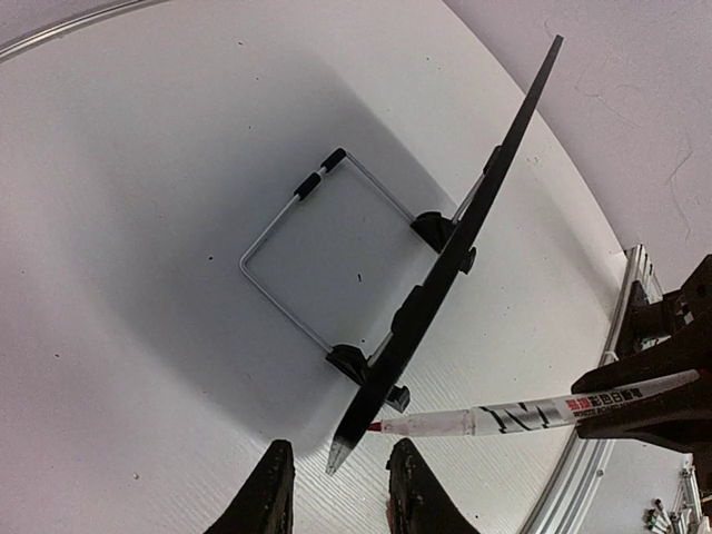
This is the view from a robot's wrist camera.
### Camera distance of the spot at (x=297, y=21)?
39.6 cm

### Camera distance of the spot at (x=466, y=307)?
36.9 cm

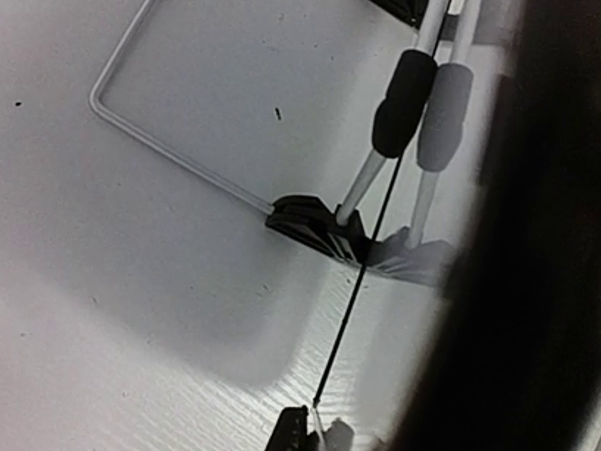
### Camera distance of the spot at (x=90, y=276)?
19.6 cm

### Camera distance of the spot at (x=59, y=432)?
18.0 cm

